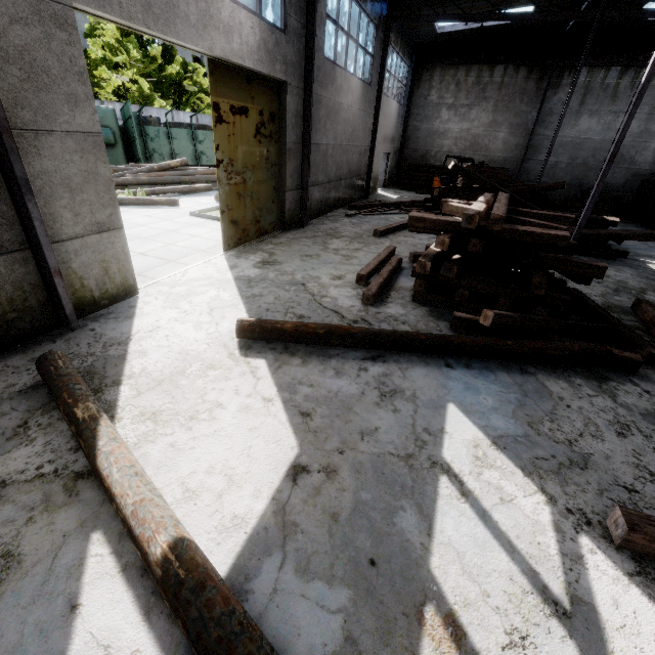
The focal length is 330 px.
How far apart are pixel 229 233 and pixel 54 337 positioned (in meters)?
4.65

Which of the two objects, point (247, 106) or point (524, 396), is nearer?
point (524, 396)

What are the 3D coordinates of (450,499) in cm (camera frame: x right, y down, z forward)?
(110, 154, 292)

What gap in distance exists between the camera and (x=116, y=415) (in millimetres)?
3471

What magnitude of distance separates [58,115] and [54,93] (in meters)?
0.23

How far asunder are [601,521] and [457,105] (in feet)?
82.0

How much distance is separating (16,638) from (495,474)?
12.2 ft

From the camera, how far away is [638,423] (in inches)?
156

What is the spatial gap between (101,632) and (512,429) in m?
3.94

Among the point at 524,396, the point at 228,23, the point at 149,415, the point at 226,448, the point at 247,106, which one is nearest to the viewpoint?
the point at 226,448

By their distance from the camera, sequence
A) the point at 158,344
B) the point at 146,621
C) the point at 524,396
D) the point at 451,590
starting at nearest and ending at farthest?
the point at 146,621
the point at 451,590
the point at 524,396
the point at 158,344

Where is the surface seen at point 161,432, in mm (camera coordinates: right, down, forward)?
(-1685, 1063, 3318)

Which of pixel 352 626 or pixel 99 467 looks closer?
pixel 352 626

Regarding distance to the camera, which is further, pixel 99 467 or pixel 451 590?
pixel 99 467

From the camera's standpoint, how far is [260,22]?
712 cm

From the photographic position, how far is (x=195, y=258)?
8.05 meters

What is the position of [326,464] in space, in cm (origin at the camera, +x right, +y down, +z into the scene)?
(0, 131, 314)

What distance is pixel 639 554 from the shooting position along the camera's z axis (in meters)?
2.63

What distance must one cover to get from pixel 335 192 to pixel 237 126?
21.9ft

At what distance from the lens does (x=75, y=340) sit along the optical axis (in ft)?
15.0

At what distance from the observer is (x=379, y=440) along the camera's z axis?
3438 mm

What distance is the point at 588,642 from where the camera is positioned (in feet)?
6.98

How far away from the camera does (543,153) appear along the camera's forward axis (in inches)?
810
